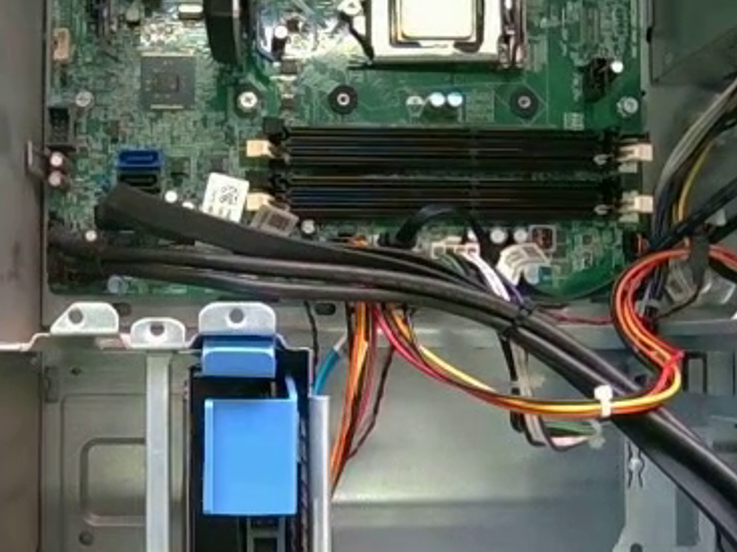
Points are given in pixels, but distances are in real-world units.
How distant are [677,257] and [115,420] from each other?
0.767ft

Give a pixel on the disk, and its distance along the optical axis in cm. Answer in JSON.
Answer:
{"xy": [252, 458], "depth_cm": 17.5}

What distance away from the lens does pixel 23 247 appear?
279 mm

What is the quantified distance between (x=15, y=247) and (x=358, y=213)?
132 millimetres

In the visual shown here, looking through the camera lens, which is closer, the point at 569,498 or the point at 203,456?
the point at 203,456

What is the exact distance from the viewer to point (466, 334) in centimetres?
34.9

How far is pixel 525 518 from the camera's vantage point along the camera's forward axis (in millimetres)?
347

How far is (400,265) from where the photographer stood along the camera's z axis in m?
0.27

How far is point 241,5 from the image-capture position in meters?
0.27

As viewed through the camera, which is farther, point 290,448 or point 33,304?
point 33,304

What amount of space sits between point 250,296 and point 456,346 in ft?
0.41

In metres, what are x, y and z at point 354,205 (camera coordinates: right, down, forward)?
(-0.006, -0.028, 0.323)

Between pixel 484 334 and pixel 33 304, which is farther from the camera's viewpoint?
pixel 484 334

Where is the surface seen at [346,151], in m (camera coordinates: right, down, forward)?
(-0.010, -0.049, 0.324)

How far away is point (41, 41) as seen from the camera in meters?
0.31

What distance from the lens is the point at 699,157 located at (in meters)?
0.35

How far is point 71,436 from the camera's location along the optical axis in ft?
1.03

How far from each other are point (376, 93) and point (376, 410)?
132mm
